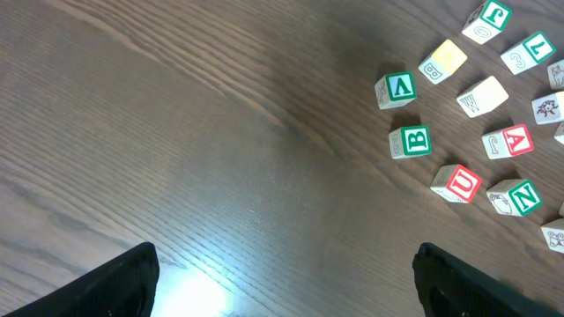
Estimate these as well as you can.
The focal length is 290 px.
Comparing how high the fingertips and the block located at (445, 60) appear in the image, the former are lower.
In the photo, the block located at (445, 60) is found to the right of the gripper.
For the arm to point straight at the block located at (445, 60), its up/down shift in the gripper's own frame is 1.3 in up.
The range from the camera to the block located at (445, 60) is 12.0 in.
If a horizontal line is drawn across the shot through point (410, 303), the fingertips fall above it.
